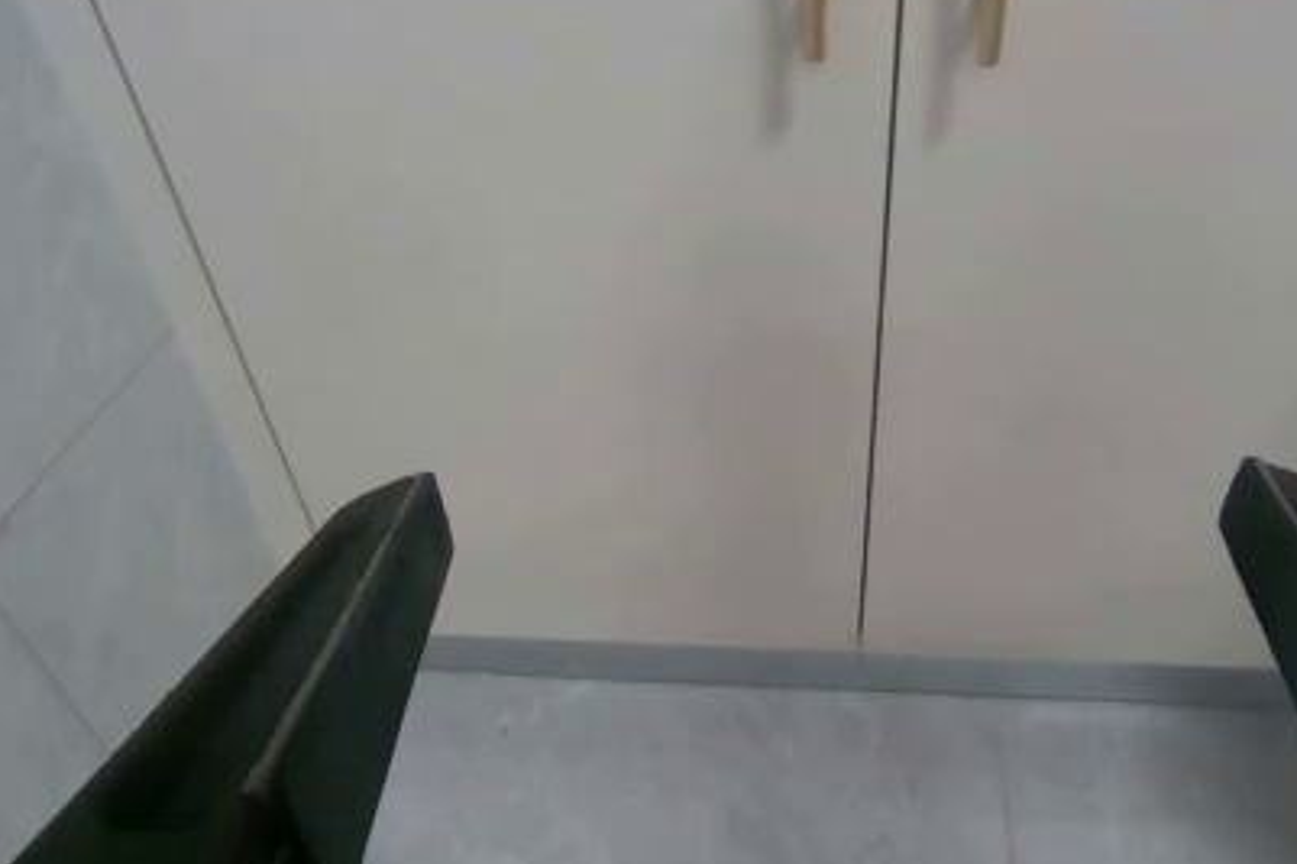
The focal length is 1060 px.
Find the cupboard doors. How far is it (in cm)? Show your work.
Position in the image: (541, 312)
Edges: (221, 300), (874, 300)
Size in pixels = 874 - 221 = 653 px
True size: about 37.8 cm
Distance from the camera = focal length * true size / size in pixels = 1060 * 37.8 / 653 = 61.4 cm
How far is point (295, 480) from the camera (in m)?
0.707
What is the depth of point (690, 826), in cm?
83.1
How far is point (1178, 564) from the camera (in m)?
0.721
